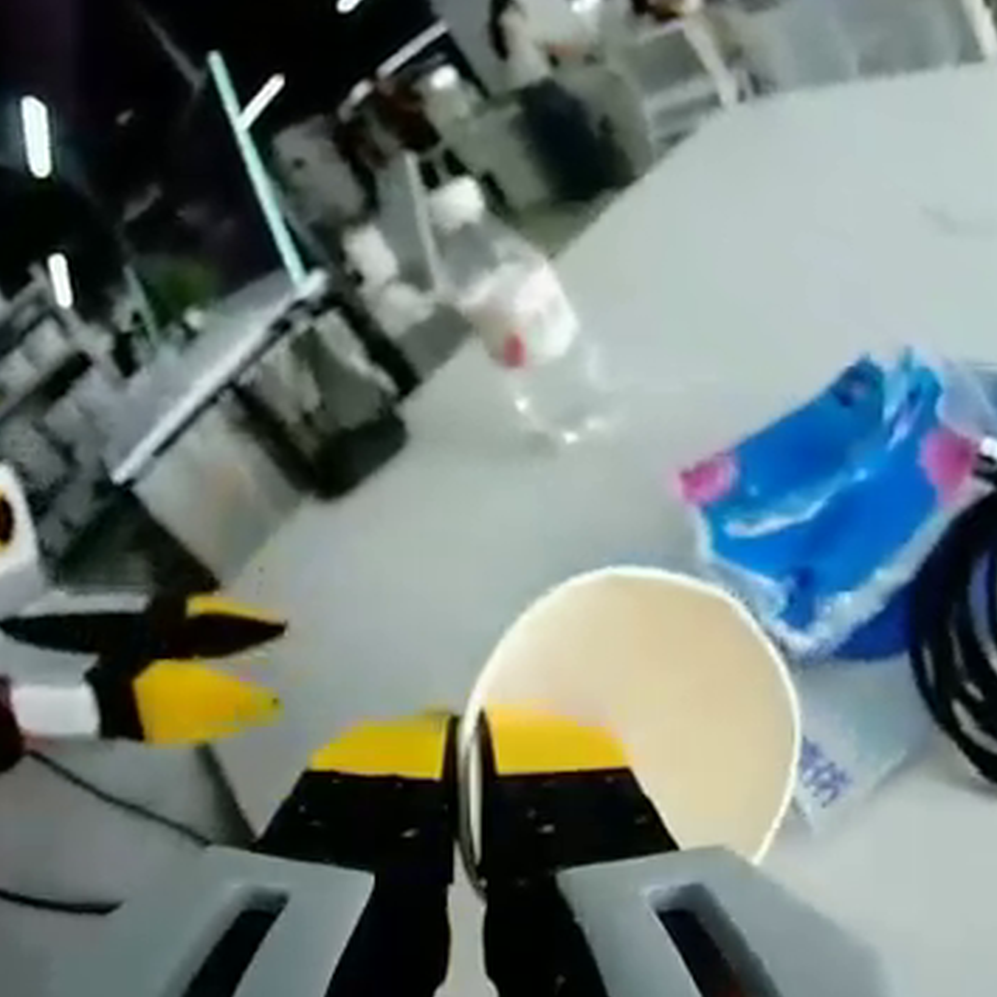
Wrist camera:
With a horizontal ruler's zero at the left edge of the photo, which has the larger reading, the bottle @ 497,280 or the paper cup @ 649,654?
The paper cup

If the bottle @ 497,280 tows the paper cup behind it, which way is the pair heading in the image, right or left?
Left

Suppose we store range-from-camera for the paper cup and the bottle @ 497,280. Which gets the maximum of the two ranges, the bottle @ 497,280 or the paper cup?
The bottle

